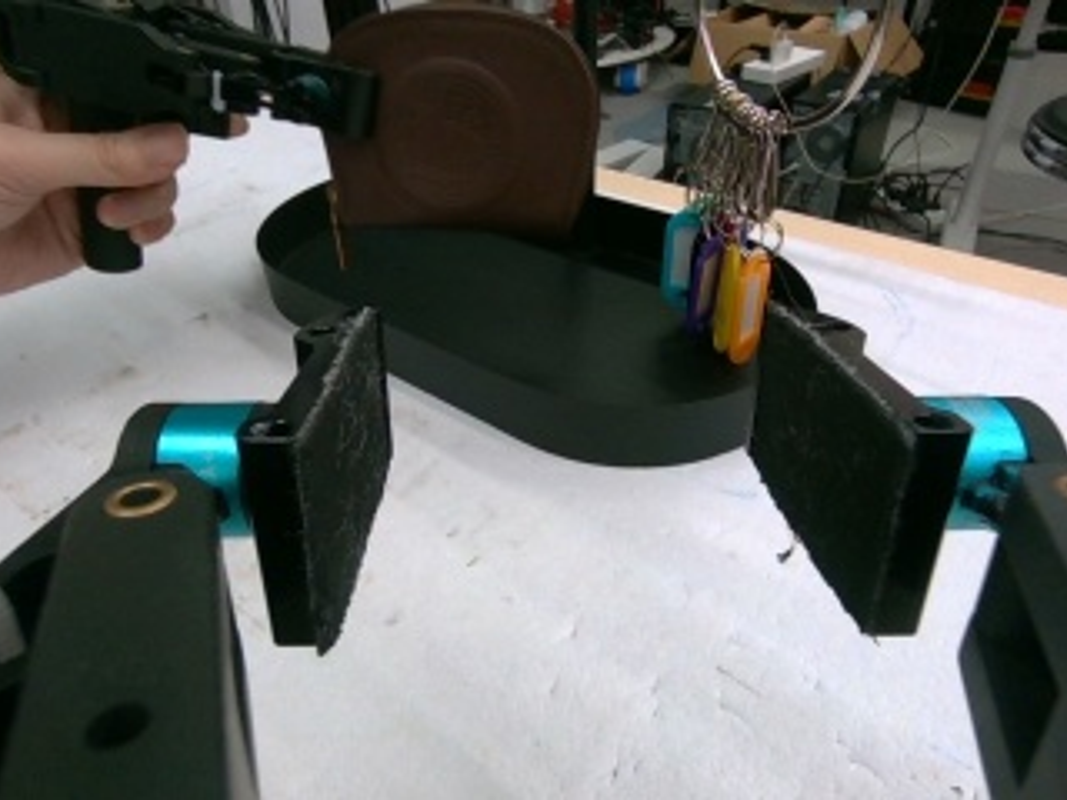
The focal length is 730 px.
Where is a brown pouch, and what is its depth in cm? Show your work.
Position in the image: (475, 155)
Edge pixels: (376, 112), (596, 127)
Apparent size = √((596 − 376)² + (127 − 112)²) = 221 px
Real size ≈ 8.4 cm
Distance from the camera = focal length × real size ÷ apparent size = 730 × 8.4 ÷ 221 = 27.7 cm
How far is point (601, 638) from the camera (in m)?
0.215
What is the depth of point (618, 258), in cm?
39.1
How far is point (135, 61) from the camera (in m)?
0.244
